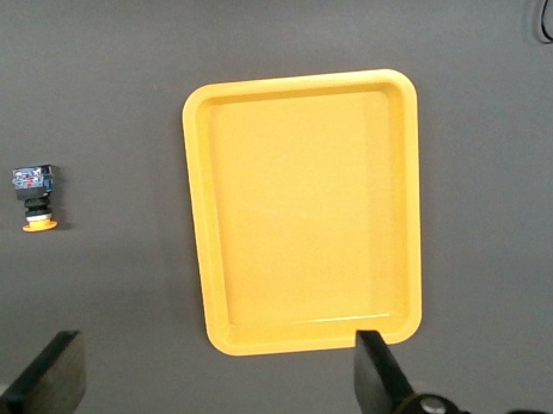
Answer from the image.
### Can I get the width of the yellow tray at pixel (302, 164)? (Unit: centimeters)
Roughly 26.2cm

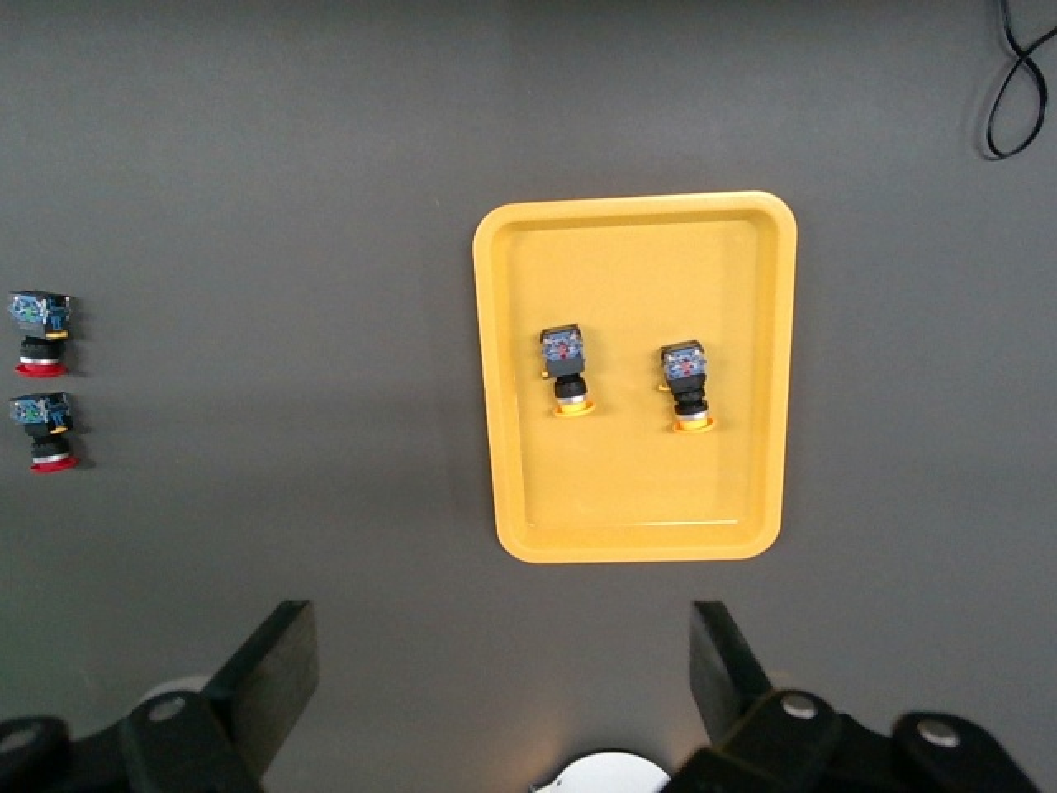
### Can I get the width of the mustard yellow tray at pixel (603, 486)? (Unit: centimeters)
Roughly 26.4cm

